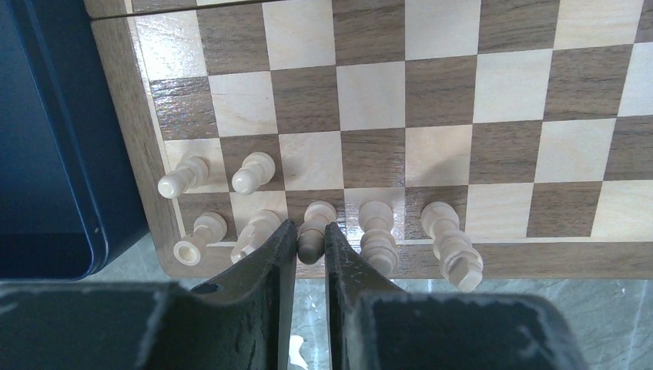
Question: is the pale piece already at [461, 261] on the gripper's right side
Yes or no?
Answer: Yes

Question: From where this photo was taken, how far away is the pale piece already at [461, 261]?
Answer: 12.3 centimeters

